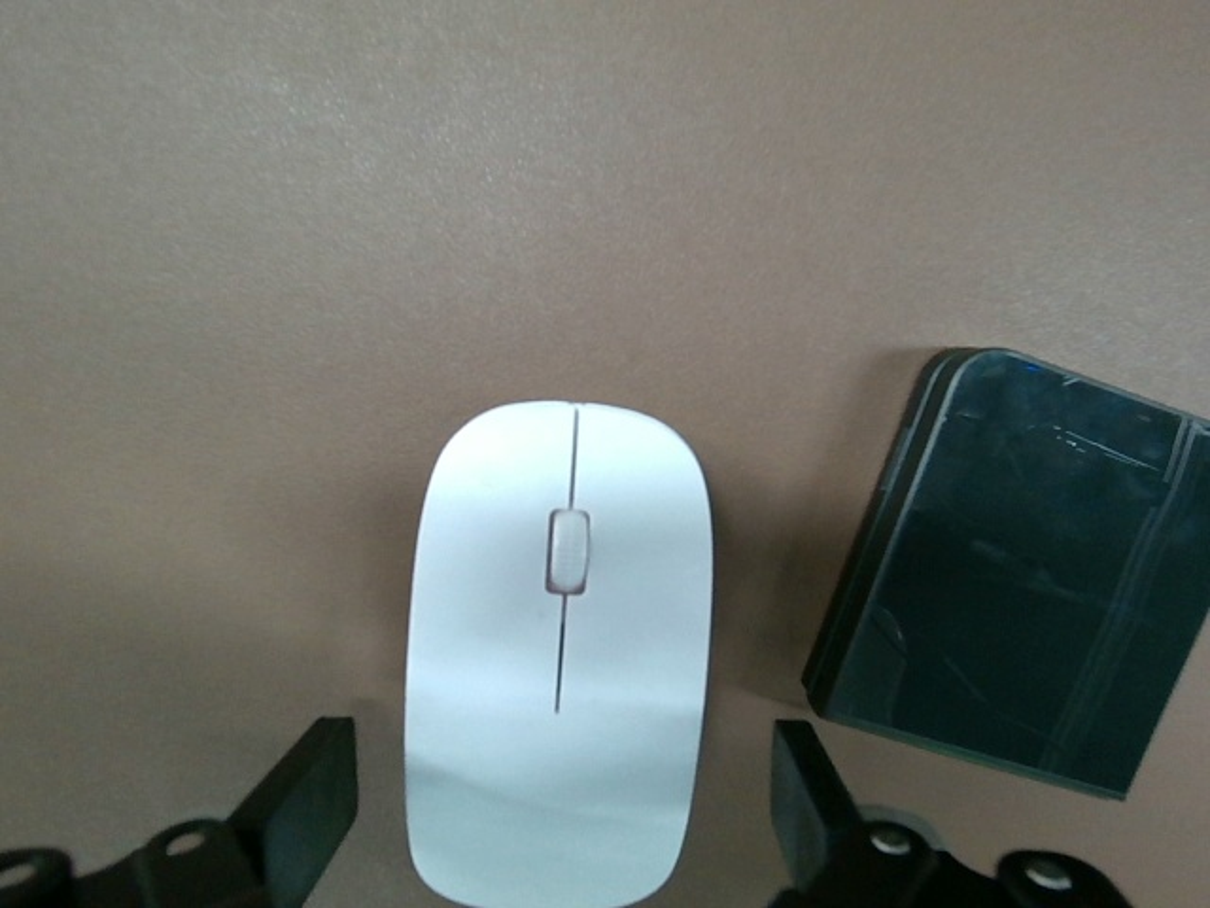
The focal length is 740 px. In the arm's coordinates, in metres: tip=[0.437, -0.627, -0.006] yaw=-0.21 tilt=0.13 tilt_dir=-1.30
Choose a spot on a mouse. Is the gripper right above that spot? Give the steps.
Mouse: pixel (562, 653)
Spot straight below the gripper: (564, 739)
Offset right in the picture ≈ 0.001 m
Offset up in the picture ≈ 0.026 m
Picture right, in the arm's axes = (cos(yaw), sin(yaw)) = (cos(-0.21), sin(-0.21)) = (0.978, -0.208)
Picture up, in the arm's axes = (-sin(yaw), cos(yaw)) = (0.208, 0.978)
Move = offset right × picture right + offset up × picture up = 0.001 × (0.978, -0.208) + 0.026 × (0.208, 0.978) = (0.006, 0.025) m
Goal = tip + move = (0.437, -0.627) + (0.006, 0.025) = (0.443, -0.602) m
Length of the move = √(0.006² + 0.025²) = 0.026 m
Lined up (within 0.02 m)? 0.026 ≥ 0.02, so no
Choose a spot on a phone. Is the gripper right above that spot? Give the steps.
Phone: pixel (1021, 570)
Spot straight below the gripper: (564, 739)
Offset right in the picture ≈ 0.094 m
Offset up in the picture ≈ 0.040 m
Picture right, in the arm's axes = (cos(yaw), sin(yaw)) = (cos(-0.21), sin(-0.21)) = (0.978, -0.208)
Picture up, in the arm's axes = (-sin(yaw), cos(yaw)) = (0.208, 0.978)
Move = offset right × picture right + offset up × picture up = 0.094 × (0.978, -0.208) + 0.040 × (0.208, 0.978) = (0.100, 0.020) m
Goal = tip + move = (0.437, -0.627) + (0.100, 0.020) = (0.537, -0.607) m
Length of the move = √(0.100² + 0.020²) = 0.102 m
Lined up (within 0.02 m)? 0.102 ≥ 0.02, so no
